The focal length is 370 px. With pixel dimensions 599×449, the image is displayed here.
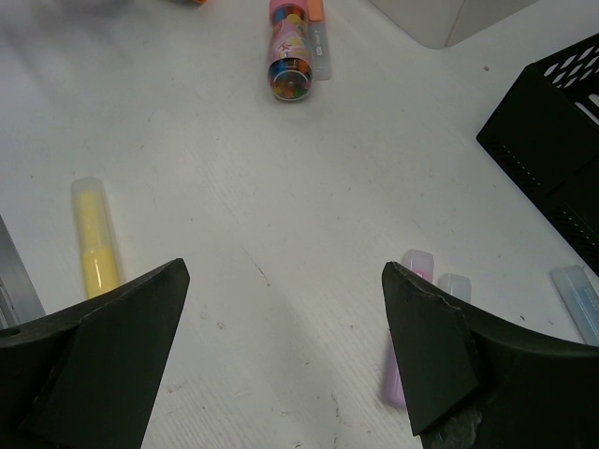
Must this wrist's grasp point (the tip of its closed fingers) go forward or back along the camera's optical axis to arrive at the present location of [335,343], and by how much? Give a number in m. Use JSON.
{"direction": "forward", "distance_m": 0.128}

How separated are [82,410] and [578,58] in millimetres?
410

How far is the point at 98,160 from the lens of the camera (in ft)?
1.128

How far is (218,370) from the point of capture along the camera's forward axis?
0.269m

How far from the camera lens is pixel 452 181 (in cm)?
33.5

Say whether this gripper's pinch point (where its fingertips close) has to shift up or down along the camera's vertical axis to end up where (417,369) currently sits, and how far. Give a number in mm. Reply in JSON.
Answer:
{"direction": "down", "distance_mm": 25}

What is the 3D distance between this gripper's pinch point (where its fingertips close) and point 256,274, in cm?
15.4

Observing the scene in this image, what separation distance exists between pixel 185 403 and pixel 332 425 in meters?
0.105

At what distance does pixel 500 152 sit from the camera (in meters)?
0.336

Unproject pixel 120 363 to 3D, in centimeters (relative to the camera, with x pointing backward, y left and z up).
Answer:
(-9.5, 4.7, -3.5)

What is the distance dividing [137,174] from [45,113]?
0.424 feet

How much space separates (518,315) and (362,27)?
1.123 ft

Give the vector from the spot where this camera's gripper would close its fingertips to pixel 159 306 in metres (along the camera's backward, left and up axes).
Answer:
(0.030, 0.040, -0.008)

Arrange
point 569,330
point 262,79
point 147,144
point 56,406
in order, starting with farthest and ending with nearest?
point 262,79
point 147,144
point 569,330
point 56,406

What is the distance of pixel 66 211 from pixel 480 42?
462 millimetres

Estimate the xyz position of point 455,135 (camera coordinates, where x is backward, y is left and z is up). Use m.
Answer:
(-0.356, -0.152, 0.093)

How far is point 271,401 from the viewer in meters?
0.261

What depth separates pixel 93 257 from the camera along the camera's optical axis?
28.8 cm

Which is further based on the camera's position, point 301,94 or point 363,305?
point 301,94

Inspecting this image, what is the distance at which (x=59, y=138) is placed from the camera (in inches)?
13.93

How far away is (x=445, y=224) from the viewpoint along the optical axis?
1.040 ft

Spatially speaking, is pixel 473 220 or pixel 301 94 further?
pixel 301 94

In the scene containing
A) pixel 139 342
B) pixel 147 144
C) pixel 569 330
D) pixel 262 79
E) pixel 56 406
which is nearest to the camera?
pixel 56 406

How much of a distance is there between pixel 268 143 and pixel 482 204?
0.204 metres

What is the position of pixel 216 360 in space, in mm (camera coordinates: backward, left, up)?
(-272, 62, -97)

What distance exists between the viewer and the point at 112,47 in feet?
1.327

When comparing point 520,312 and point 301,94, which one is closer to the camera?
point 520,312
